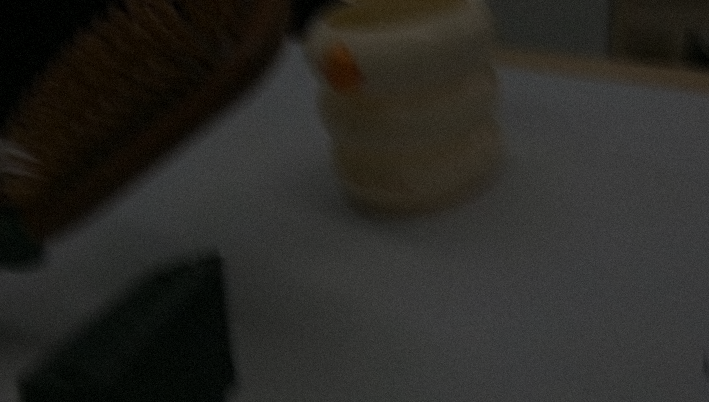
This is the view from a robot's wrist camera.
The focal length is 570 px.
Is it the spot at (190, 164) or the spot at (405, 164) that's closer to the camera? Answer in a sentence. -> It's the spot at (405, 164).
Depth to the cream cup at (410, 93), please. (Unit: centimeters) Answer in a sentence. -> It's roughly 28.2 cm from the lens.
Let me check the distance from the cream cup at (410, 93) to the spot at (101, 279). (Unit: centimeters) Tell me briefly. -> Straight line: 19.3 cm.
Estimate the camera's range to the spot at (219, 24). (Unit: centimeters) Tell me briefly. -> Maybe 19.9 cm.
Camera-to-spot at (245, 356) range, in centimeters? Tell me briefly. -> Roughly 24.7 cm.
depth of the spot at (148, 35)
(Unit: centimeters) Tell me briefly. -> 20.6 cm.
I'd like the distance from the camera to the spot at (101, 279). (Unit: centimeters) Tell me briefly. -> Looks like 32.1 cm.
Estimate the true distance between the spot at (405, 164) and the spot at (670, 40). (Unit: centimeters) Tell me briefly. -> Around 166.4 cm.
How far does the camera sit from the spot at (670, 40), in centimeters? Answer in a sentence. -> Its depth is about 162.2 cm.
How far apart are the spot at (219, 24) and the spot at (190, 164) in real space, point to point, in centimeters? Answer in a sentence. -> It comes to 24.3 cm.
